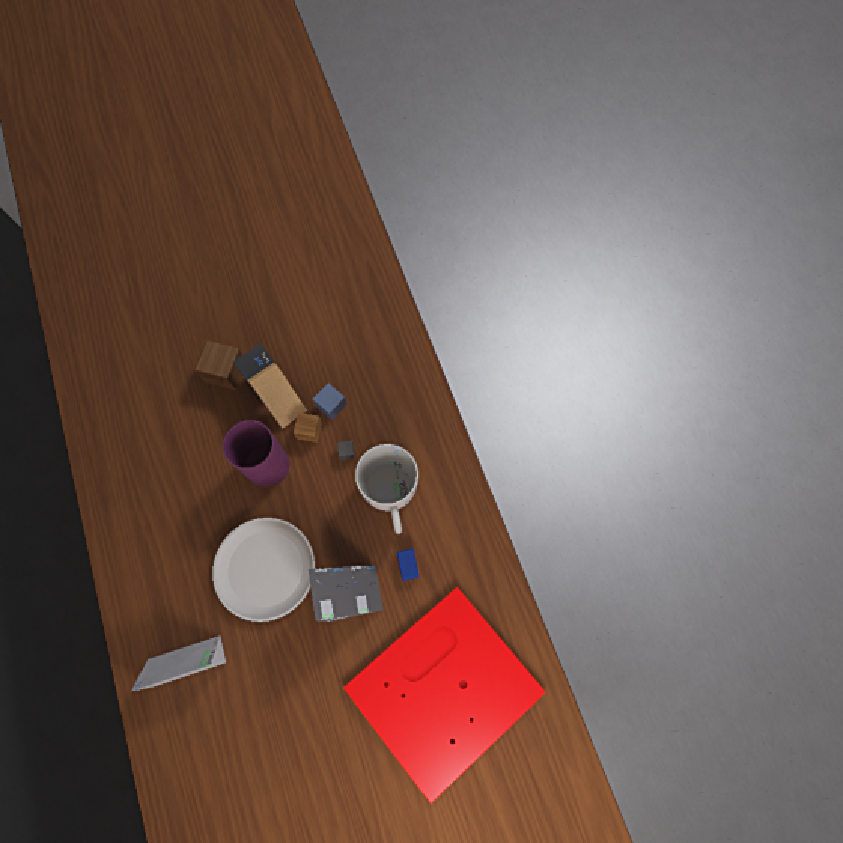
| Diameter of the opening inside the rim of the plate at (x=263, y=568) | 136 millimeters |
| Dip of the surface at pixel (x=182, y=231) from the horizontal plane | 0 deg |
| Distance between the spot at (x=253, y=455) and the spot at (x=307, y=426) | 94 millimeters |
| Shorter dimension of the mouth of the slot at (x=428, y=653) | 36 millimeters |
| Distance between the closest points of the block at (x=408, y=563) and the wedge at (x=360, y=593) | 33 millimeters |
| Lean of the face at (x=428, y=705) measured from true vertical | 90 deg |
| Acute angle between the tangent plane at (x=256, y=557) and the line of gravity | 90 deg |
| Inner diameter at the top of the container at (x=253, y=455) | 63 millimeters |
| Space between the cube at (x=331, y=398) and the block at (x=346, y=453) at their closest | 43 millimeters |
